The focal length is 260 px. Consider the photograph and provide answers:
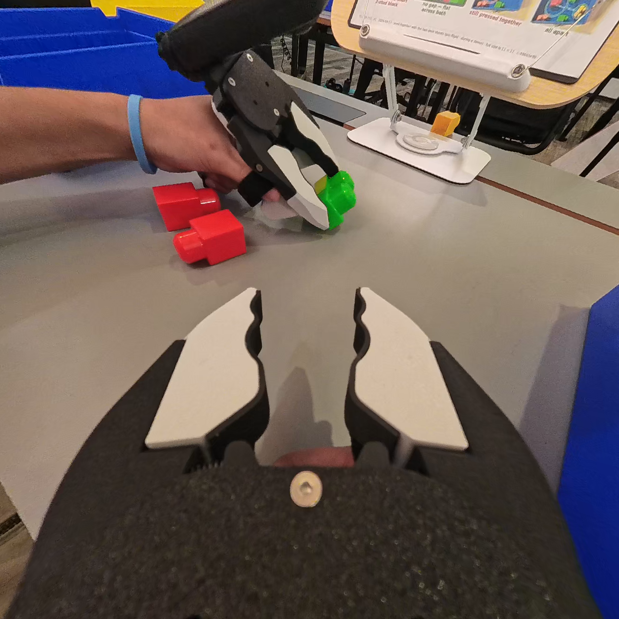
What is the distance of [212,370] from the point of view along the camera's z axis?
79 mm

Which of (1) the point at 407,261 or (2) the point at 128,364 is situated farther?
(1) the point at 407,261

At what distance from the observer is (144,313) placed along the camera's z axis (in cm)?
20.6

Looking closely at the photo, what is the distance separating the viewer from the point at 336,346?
206mm

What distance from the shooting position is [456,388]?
7.4cm

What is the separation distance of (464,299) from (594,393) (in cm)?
10.9

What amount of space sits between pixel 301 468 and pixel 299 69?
3365 mm

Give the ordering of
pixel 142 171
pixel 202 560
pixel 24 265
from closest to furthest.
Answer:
pixel 202 560, pixel 24 265, pixel 142 171

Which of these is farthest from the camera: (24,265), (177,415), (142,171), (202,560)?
(142,171)

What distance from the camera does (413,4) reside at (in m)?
0.32

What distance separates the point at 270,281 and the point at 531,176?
0.50 metres

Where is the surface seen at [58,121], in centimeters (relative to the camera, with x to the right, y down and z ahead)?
(-20.0, -14.9, 20.7)

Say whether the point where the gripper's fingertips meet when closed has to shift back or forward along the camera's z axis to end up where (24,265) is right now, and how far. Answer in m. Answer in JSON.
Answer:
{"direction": "forward", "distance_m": 0.079}

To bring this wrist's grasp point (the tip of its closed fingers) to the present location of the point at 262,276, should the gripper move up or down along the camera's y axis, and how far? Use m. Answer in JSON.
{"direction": "up", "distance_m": 0.021}

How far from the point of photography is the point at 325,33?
2063 millimetres

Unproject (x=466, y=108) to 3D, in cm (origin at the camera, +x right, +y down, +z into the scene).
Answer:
(82.0, -105.2, 136.1)

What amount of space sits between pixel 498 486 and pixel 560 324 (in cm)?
27.3

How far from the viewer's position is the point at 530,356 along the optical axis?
0.22 m

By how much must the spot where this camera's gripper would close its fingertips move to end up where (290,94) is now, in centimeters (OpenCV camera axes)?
(-1.8, -19.6, 10.5)

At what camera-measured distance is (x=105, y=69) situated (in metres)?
0.29

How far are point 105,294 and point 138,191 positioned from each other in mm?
157

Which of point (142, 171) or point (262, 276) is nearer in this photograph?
point (262, 276)

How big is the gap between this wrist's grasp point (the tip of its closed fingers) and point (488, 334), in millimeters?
182

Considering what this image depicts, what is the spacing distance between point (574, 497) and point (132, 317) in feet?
1.01

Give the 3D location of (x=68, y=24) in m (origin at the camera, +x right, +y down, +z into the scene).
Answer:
(-0.357, -0.422, 0.384)

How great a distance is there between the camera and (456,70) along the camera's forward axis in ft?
0.99

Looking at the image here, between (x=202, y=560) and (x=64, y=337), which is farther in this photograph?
(x=64, y=337)
